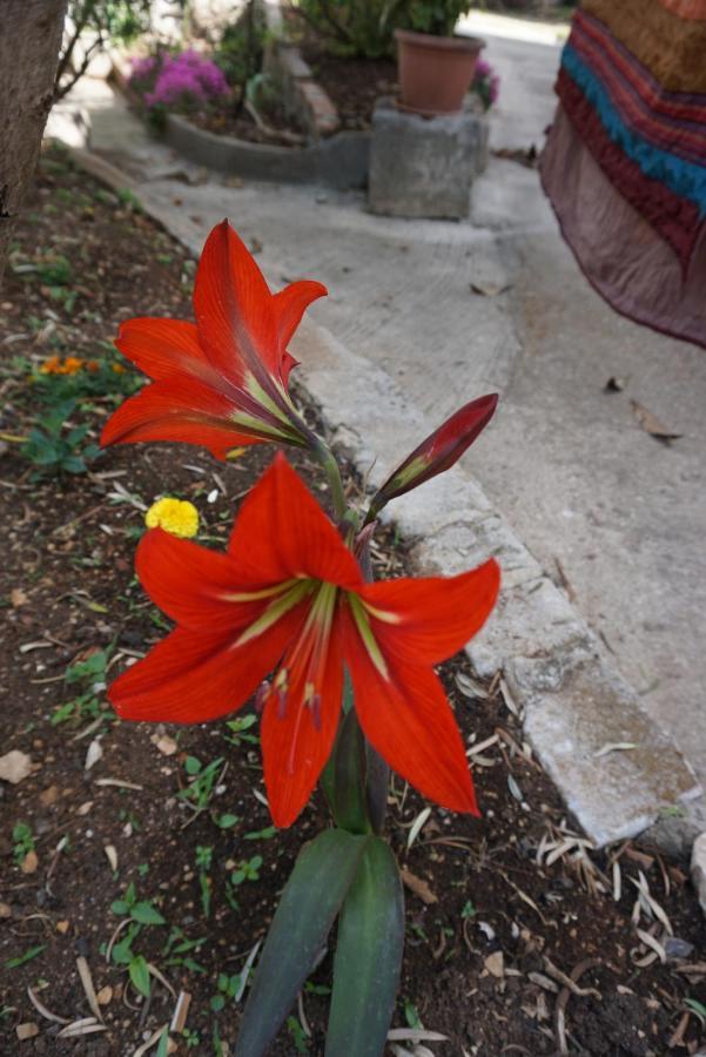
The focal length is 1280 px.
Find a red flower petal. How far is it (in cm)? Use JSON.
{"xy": [410, 724], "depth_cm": 48.0}
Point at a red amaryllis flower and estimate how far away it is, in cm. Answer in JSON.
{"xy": [307, 645], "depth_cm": 49.8}
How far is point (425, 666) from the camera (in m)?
0.474
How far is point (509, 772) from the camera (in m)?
0.677
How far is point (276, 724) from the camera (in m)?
0.499
